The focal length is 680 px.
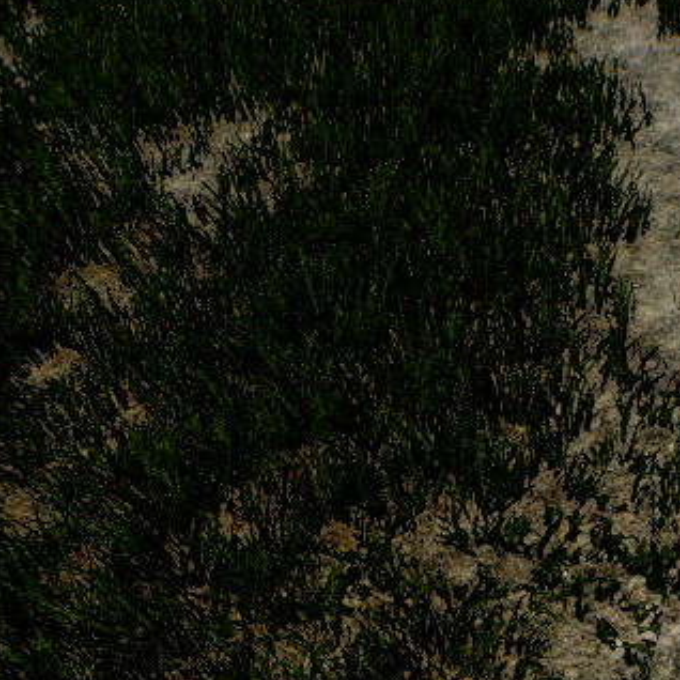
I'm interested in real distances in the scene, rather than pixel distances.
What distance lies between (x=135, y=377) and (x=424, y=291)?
6.36 ft

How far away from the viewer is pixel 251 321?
4.48 meters

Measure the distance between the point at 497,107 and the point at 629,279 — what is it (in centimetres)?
212

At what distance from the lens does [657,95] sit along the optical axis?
6.19 m

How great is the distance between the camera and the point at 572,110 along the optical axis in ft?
19.3

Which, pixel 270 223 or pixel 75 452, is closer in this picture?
pixel 75 452

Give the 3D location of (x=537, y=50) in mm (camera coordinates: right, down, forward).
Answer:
(1901, -2653, 6933)

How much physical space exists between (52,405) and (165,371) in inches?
36.8

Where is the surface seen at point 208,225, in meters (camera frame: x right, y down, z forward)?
(-1.04, -0.86, 5.79)

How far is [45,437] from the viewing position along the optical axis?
438cm

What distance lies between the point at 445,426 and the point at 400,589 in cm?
100

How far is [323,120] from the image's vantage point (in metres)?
6.02

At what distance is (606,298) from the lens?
425cm

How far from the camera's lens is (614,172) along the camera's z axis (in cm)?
549

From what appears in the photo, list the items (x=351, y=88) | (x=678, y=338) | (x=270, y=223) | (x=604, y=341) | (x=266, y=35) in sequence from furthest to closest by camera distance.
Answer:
(x=266, y=35) → (x=351, y=88) → (x=270, y=223) → (x=678, y=338) → (x=604, y=341)

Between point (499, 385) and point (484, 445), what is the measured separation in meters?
0.44

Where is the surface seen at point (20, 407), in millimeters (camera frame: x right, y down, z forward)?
(-2032, 472, 4461)

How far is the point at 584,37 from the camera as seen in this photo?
712cm

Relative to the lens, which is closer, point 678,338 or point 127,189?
point 678,338

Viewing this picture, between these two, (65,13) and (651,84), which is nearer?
(651,84)

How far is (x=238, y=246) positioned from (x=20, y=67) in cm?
512

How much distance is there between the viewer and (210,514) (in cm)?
366

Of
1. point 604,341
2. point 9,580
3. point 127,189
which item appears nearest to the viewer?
point 9,580
